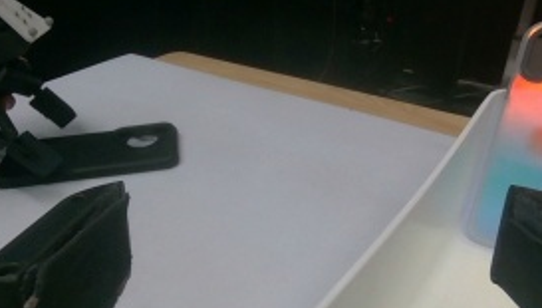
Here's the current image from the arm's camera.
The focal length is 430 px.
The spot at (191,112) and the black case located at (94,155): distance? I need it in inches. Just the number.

5.3

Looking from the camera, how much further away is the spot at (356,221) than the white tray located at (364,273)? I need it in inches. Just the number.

6.6

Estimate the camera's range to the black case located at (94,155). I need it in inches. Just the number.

15.8

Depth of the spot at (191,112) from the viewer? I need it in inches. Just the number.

19.8

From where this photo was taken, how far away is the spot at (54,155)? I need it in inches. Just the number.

14.3

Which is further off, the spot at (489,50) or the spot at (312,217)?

spot at (489,50)

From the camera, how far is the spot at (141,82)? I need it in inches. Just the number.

23.2

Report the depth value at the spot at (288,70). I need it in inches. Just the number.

67.0

